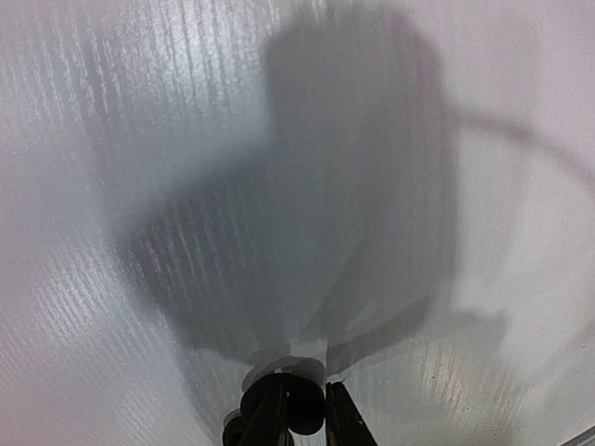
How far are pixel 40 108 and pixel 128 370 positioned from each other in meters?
0.08

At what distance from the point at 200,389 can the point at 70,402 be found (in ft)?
0.19

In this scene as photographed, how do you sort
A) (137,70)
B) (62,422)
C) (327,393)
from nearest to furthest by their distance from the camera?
(137,70)
(327,393)
(62,422)

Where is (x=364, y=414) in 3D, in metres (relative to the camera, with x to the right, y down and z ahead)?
(0.024, 0.070, 0.112)

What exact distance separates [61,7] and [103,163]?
0.124 feet

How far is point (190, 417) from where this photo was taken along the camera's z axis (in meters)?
0.11

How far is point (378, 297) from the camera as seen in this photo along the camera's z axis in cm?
9.0

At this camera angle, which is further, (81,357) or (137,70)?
(81,357)

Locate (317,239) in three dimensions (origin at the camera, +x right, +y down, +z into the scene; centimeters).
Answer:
(0.5, 0.4, 8.1)

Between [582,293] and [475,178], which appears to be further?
[582,293]

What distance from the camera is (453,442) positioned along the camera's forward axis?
5.32 inches

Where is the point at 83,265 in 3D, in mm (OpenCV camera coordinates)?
(-56, 11, 78)

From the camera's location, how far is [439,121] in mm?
72

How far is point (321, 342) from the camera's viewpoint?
9.4cm

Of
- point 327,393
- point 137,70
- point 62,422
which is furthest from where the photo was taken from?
point 62,422

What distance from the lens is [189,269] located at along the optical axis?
0.08 meters

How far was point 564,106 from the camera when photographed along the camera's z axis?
72 millimetres

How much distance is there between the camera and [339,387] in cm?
8.6

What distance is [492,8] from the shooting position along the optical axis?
0.06m

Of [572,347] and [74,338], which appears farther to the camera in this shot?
[572,347]

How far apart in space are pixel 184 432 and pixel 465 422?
121 millimetres

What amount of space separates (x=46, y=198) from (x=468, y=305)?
4.79 inches

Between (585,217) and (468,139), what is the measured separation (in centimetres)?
6.0
